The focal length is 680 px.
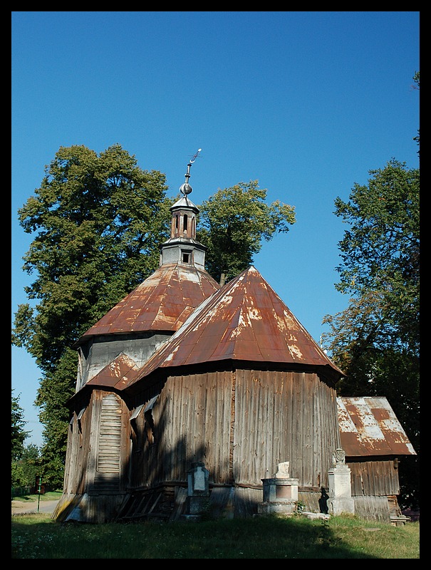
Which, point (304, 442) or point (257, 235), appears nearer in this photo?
point (304, 442)

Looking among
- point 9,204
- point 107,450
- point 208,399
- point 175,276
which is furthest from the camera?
point 175,276

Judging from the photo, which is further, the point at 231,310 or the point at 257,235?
the point at 257,235

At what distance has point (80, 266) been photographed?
36.3 m

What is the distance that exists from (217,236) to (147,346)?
1397 cm

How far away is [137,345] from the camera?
29.6 meters

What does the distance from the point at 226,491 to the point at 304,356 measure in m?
4.83

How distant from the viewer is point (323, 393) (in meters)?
21.8

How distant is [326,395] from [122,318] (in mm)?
11819

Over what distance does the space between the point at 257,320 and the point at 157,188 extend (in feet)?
66.3

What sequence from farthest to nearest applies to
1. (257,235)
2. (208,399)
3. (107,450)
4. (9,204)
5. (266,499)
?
(257,235), (107,450), (208,399), (266,499), (9,204)

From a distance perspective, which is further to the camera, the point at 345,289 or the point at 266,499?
the point at 345,289

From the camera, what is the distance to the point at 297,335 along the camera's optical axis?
22219 mm

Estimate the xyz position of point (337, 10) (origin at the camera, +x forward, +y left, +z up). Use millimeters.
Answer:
(6527, -1171, 2639)

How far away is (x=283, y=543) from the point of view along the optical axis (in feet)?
43.3

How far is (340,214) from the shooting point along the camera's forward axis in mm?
31344

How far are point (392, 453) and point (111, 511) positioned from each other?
10818mm

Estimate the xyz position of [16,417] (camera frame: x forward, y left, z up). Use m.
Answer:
(41.03, 12.05, -7.98)

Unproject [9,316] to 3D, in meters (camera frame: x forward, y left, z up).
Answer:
(5.67, 1.72, -0.26)

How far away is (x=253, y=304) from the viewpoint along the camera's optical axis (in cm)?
2270

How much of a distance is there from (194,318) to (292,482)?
10045 mm

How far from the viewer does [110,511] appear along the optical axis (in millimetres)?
25828

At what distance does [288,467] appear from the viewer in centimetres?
1964
